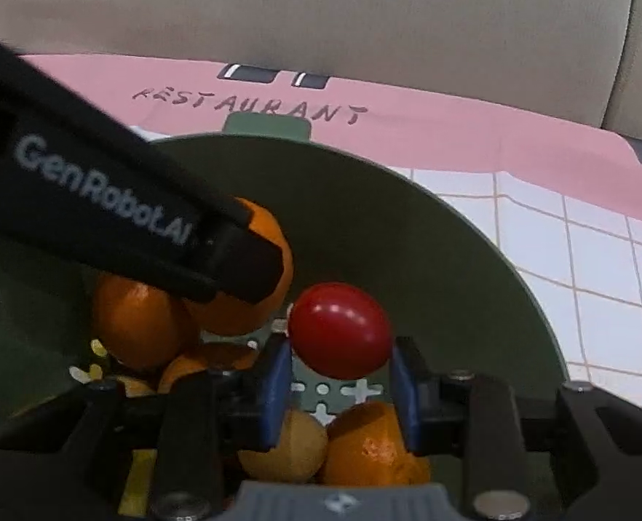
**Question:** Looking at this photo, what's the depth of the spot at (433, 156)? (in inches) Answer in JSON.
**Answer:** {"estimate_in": 12.9}

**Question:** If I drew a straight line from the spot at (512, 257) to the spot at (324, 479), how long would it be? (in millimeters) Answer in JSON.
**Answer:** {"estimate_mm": 160}

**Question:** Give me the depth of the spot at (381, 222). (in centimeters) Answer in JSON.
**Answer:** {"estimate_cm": 19.5}

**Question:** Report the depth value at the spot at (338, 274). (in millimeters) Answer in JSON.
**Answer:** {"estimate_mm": 218}

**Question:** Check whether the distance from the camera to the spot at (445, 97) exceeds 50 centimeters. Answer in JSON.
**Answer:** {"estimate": false}

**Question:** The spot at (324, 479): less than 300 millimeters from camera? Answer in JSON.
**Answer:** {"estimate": true}

